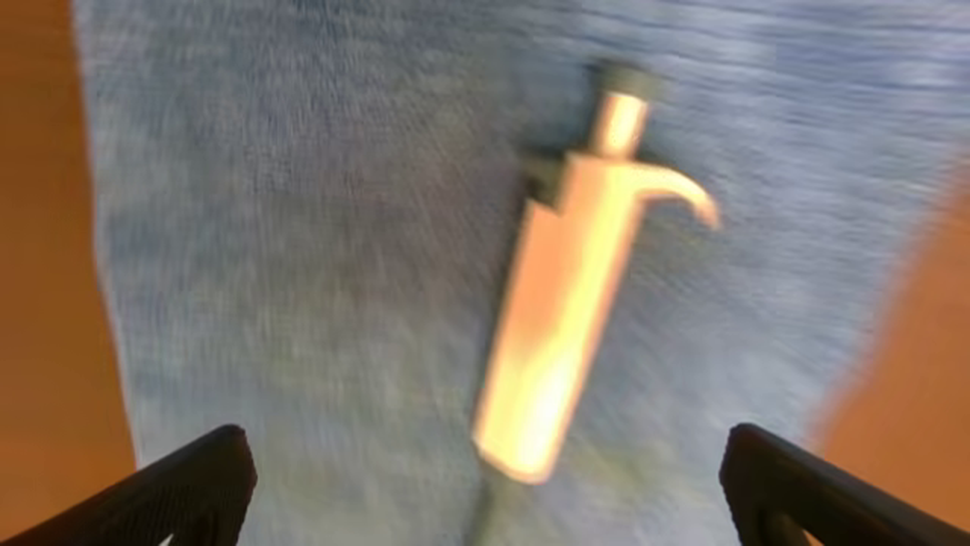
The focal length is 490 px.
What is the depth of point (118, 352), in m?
0.204
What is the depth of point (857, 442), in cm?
19.8
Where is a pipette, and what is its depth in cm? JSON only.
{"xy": [569, 328], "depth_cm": 16.5}
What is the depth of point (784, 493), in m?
0.072
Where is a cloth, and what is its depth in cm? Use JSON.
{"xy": [303, 228], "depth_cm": 17.9}
